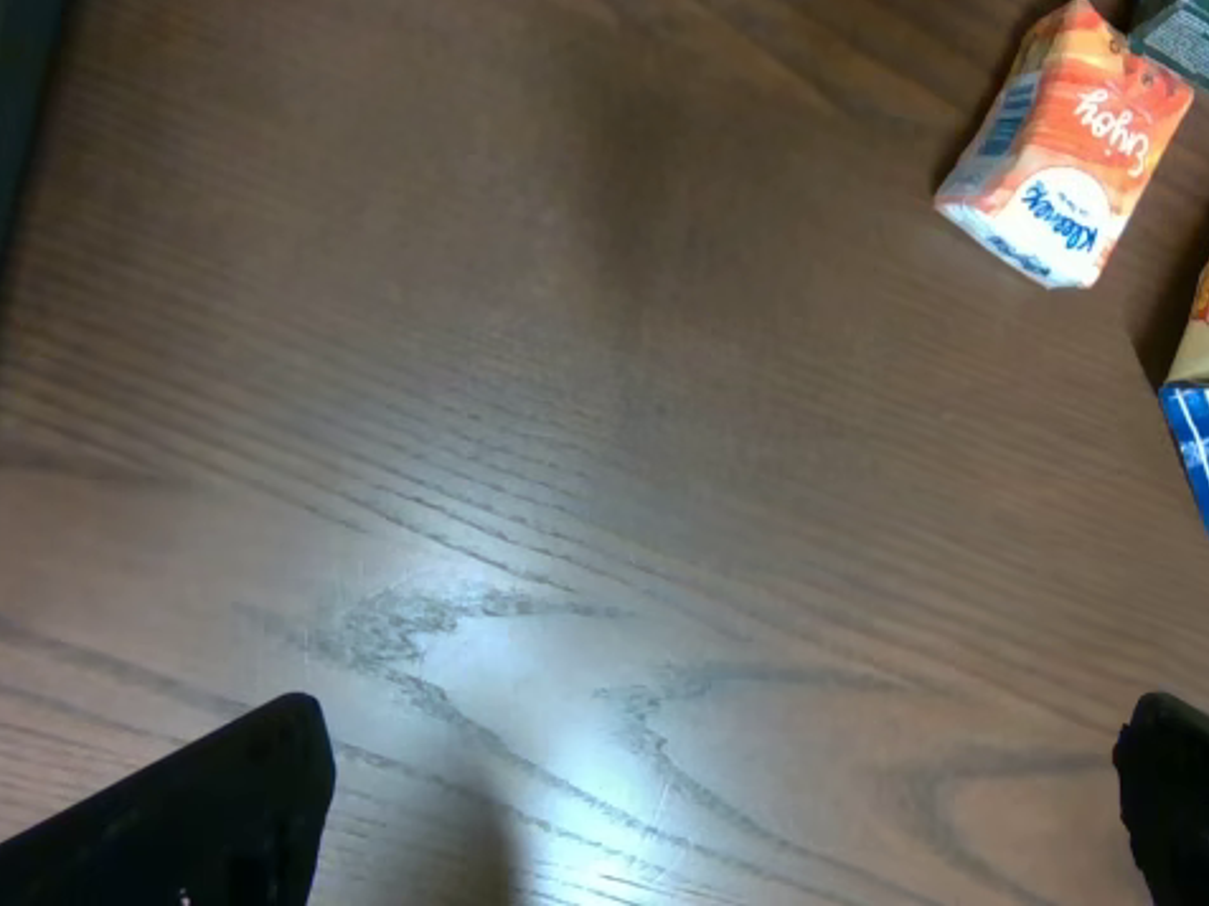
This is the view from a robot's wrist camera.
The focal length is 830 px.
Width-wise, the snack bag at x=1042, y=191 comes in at five centimetres.
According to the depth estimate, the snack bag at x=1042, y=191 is twenty-five centimetres from the camera.
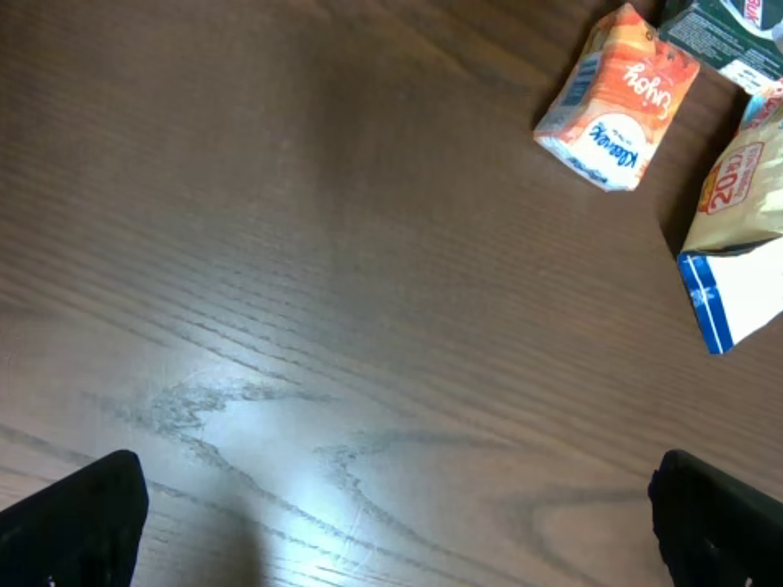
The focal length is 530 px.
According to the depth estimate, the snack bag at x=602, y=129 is twenty-five centimetres from the camera.
